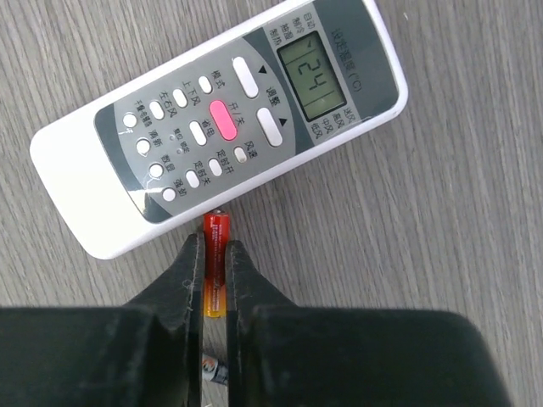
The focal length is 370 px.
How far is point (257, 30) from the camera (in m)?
0.12
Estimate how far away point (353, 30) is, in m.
0.12
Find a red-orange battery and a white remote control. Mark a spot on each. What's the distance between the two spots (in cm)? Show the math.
Red-orange battery: at (217, 226), depth: about 13.9 cm
White remote control: at (289, 84), depth: about 12.7 cm
Gap in the image plane: about 5.6 cm
Depth gap = 13.9 - 12.7 = 1.2 cm
Distance = sqrt(gap in the image plane^2 + depth gap^2) = sqrt(5.6^2 + 1.2^2) = 5.7 cm
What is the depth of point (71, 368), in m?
0.03
